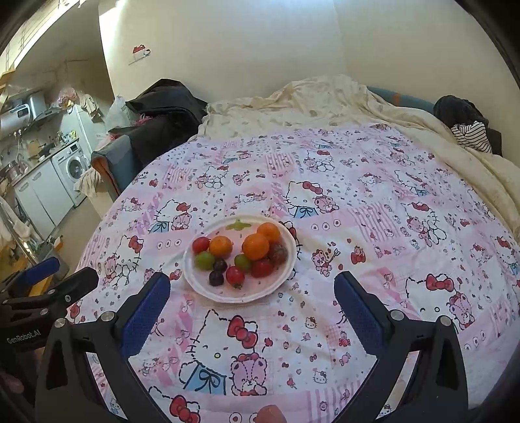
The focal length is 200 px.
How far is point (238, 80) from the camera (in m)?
1.342
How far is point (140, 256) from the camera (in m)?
0.362
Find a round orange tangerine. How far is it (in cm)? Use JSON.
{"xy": [255, 246], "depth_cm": 31.2}
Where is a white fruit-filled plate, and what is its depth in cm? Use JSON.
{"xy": [255, 288], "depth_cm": 30.2}
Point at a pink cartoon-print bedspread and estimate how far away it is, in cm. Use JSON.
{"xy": [365, 203], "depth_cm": 37.9}
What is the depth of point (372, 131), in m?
0.730
